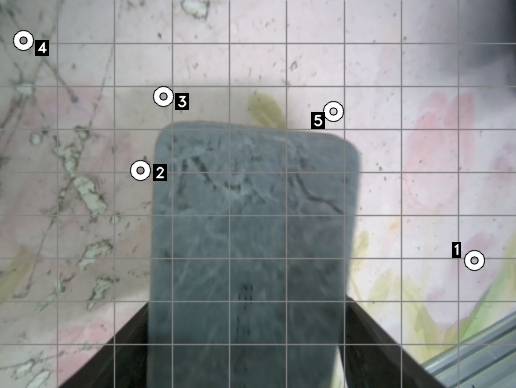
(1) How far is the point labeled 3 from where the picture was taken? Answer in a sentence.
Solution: The camera is 8.9 centimeters from the point labeled 3.
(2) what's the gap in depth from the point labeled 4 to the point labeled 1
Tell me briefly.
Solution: About 9.7 centimeters.
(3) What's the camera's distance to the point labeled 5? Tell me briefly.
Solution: Depth: 11.0 centimeters.
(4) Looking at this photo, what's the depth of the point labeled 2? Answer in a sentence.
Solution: The depth is 9.5 centimeters.
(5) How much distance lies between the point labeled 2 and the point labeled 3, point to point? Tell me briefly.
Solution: Around 3.2 centimeters, point to point.
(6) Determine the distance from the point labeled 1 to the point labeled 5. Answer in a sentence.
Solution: I get 16.4 centimeters.
